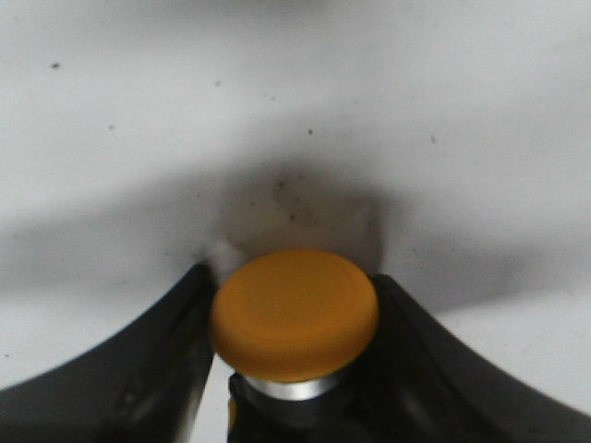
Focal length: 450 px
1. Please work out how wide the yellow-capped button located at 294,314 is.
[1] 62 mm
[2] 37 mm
2
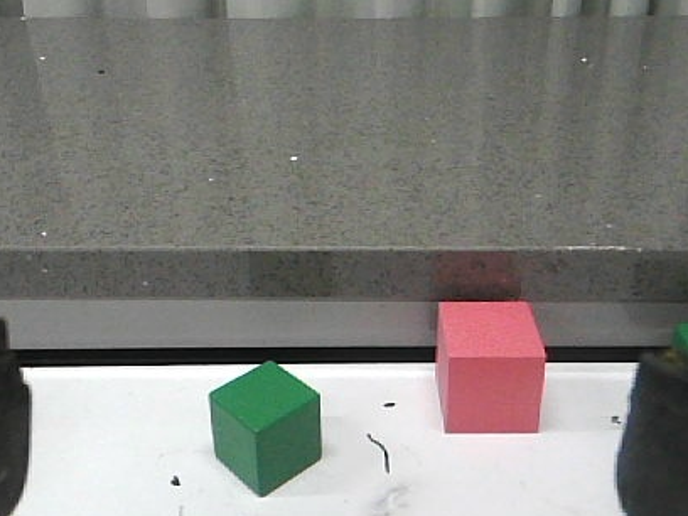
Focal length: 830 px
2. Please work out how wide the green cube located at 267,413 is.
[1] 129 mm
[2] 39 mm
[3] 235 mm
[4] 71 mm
4
